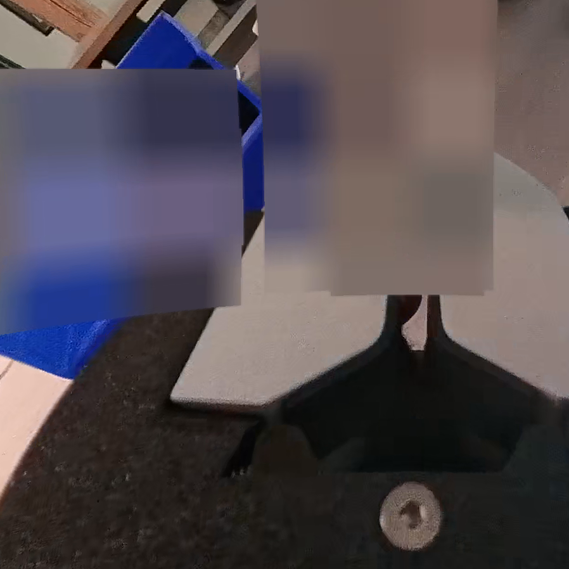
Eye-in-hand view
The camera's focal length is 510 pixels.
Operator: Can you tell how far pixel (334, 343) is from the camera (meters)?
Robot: 0.076
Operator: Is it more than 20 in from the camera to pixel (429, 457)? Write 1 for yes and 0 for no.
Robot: 0
